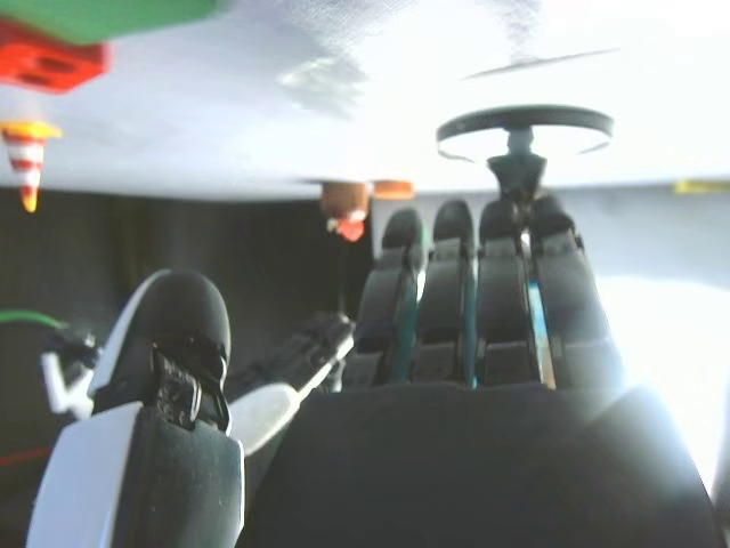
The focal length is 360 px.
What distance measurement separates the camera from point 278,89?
0.155 metres

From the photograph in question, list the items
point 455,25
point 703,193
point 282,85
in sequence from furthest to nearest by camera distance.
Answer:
point 703,193
point 282,85
point 455,25

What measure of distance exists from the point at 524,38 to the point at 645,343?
541 mm

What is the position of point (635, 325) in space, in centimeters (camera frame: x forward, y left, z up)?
(50.6, -35.7, -7.0)

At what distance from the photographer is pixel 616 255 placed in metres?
0.498

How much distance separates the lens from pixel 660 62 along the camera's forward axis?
121 millimetres

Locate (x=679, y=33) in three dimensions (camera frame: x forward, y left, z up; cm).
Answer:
(10.2, -8.7, 7.3)

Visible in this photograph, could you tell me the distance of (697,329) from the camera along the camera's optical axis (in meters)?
0.465

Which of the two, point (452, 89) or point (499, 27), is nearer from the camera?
point (499, 27)

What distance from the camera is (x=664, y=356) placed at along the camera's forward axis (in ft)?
1.624

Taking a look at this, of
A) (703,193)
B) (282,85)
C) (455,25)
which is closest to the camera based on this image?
(455,25)

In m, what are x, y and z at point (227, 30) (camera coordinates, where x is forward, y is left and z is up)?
(0.106, 0.049, 0.075)

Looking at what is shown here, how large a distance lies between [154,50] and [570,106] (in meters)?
0.176

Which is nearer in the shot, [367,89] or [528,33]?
[528,33]

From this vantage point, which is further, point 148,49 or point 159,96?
point 159,96

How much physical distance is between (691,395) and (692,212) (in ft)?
0.842

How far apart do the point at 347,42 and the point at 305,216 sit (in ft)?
2.348

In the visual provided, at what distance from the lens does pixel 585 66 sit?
0.416 ft

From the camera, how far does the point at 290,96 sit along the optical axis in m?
0.163

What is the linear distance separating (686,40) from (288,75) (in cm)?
13.7

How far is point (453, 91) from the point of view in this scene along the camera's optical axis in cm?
15.5

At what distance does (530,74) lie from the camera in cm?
13.5

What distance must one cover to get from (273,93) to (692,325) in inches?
22.64
